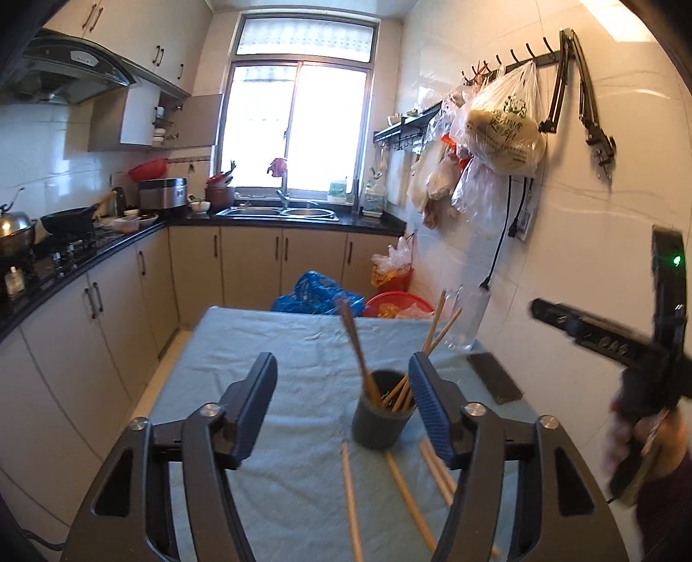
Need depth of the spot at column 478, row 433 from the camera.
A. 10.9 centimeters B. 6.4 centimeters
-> B
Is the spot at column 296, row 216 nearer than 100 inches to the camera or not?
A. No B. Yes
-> B
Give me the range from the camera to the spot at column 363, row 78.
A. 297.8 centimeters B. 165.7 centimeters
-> B
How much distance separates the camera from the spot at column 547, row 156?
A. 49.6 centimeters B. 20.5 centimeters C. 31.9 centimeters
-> A
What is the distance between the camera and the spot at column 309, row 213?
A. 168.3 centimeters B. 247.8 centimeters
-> A
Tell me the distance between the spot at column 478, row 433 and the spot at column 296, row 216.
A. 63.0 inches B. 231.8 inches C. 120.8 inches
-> A
